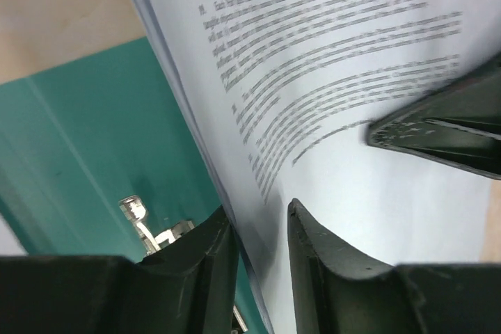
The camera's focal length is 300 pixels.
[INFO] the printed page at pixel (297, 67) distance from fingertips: 7.6 centimetres
